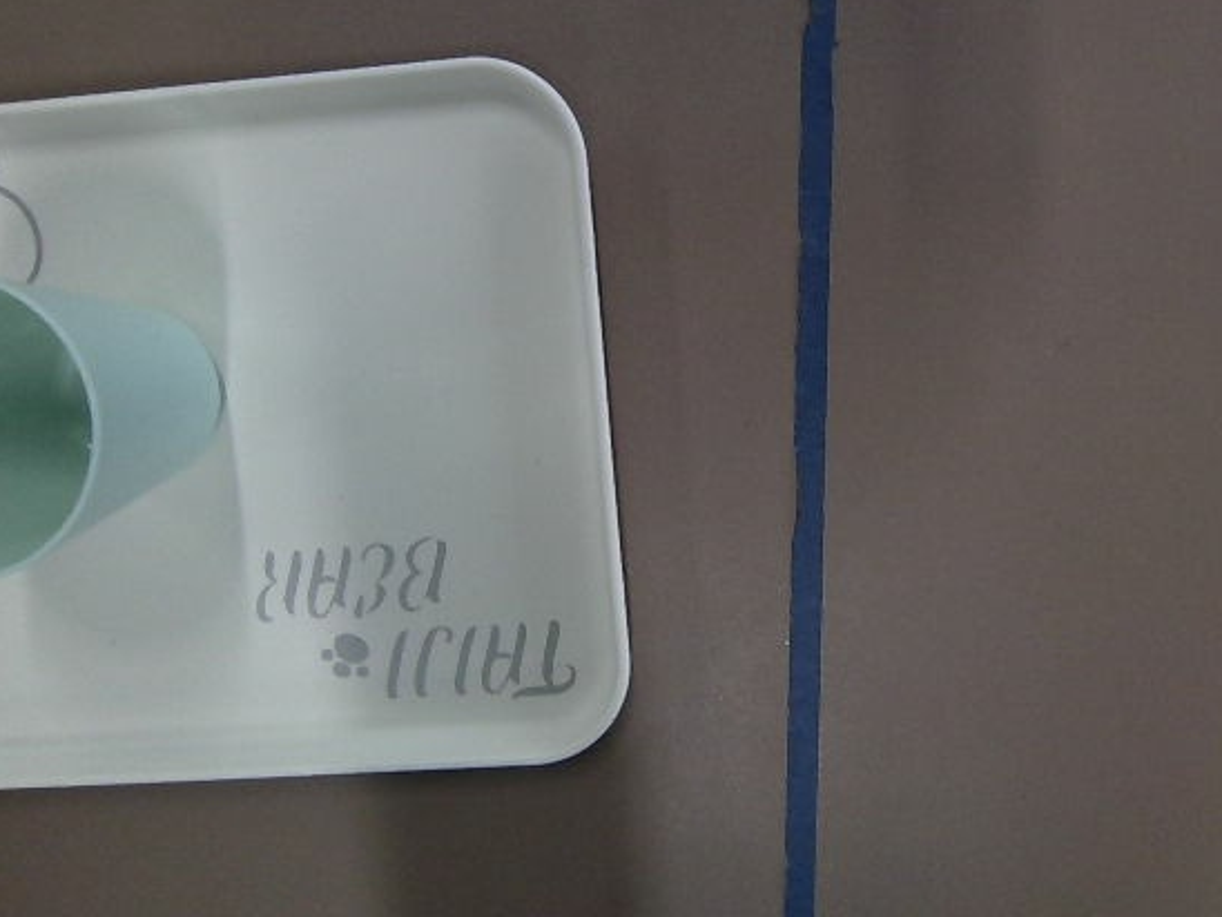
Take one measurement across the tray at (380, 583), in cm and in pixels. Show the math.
Actual span ≈ 22.4 cm
Edges: (262, 82), (294, 772)
Span in the image = √((294 - 262)² + (772 - 82)²) = 691 px
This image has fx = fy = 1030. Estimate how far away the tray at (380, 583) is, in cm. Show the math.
Distance from the camera = focal length × actual span / span in the image = 1030 × 22.4 / 691 = 33.4 cm
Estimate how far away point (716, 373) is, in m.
0.327
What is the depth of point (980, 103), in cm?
31.6
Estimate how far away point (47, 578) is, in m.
0.345
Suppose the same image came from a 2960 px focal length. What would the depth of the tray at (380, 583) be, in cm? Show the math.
Distance from the camera = focal length × actual span / span in the image = 2960 × 22.4 / 691 = 96.0 cm
